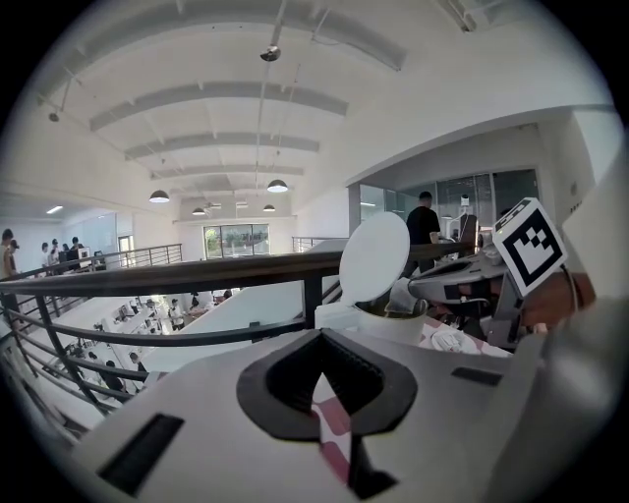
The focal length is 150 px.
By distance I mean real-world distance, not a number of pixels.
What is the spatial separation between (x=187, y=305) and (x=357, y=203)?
26.728 feet

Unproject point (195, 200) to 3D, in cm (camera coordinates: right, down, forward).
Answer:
(-485.5, -216.5, 479.0)

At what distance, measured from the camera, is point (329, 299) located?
2.201 meters

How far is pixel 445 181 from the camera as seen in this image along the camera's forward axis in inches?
96.56

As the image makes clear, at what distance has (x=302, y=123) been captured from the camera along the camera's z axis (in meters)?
2.758

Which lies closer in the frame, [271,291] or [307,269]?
[307,269]

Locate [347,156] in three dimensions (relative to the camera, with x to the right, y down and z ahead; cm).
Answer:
(63.2, -199.2, 265.5)

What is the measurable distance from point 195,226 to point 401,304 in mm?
6854

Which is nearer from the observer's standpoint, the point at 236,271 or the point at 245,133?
the point at 236,271

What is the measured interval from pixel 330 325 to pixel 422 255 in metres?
0.686

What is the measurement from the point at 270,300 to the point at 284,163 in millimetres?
4524

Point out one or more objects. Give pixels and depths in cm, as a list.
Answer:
- small whitish tea bag (403,296): 19.5 cm

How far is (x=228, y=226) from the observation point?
205.72 inches

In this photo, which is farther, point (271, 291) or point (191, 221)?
point (191, 221)

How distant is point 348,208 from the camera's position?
326.2 centimetres

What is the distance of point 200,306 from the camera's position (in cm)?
597.4

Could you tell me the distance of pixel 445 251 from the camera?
75.7 centimetres

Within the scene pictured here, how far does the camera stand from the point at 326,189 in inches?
150.57
